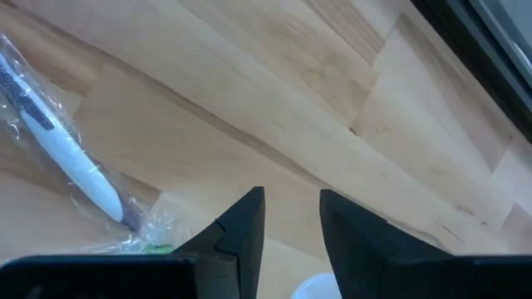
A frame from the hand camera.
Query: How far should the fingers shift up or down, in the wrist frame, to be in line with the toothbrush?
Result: 2.0 centimeters up.
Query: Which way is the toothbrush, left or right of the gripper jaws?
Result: For the toothbrush, it's left.
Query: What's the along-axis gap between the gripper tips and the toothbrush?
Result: About 1.3 centimeters, forward only.
